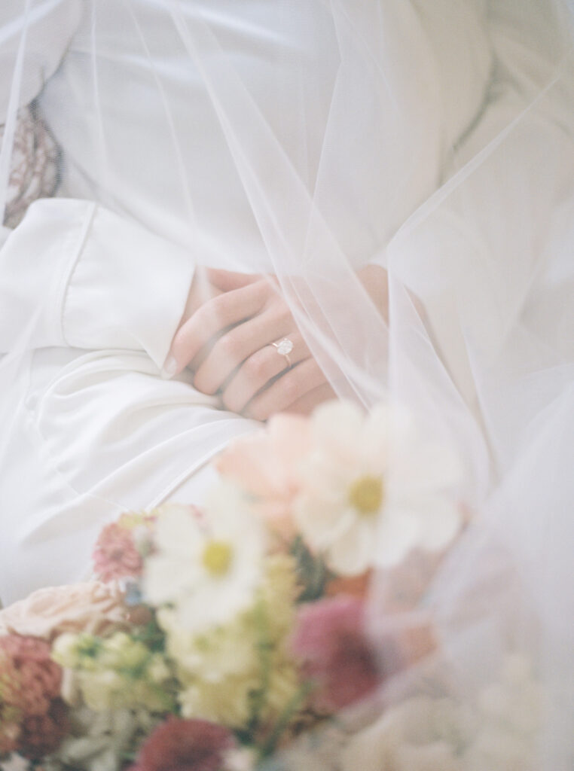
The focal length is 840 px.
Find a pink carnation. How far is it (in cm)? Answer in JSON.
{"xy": [336, 652], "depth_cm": 40.5}
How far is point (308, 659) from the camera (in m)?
0.397
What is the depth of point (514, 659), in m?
0.421
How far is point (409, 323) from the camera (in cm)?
63.0
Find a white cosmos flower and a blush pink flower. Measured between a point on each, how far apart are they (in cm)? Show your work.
White cosmos flower: at (374, 488), depth: about 40.7 cm
Blush pink flower: at (269, 467), depth: about 42.2 cm
Offset across the image: about 5.2 cm
Depth offset = 42.2 - 40.7 = 1.5 cm
Distance = sqrt(offset across the image^2 + depth offset^2) = sqrt(5.2^2 + 1.5^2) = 5.4 cm
